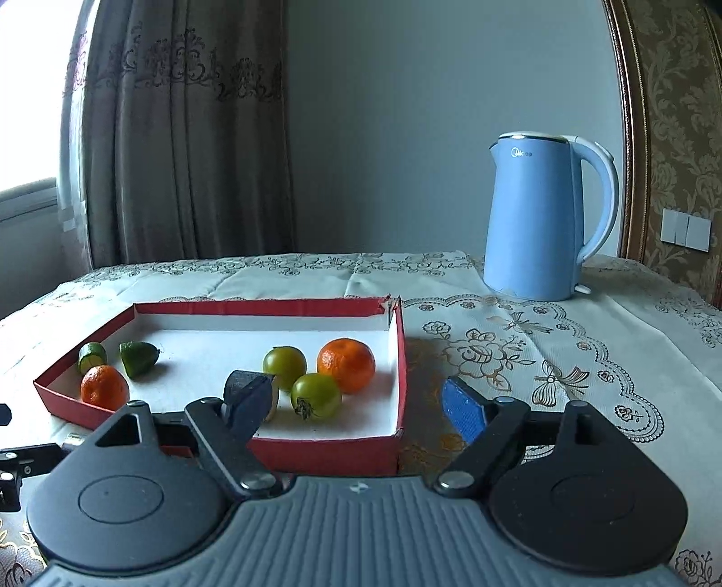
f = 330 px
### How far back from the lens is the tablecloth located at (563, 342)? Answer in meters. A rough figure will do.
0.30

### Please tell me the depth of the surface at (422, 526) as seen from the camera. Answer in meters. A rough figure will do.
0.05

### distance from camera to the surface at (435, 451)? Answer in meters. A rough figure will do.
0.20

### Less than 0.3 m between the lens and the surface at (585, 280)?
no

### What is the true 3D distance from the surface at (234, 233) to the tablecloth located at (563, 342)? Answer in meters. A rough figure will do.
1.13

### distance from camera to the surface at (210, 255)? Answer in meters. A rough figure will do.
1.04

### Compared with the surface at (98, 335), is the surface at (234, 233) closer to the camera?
no

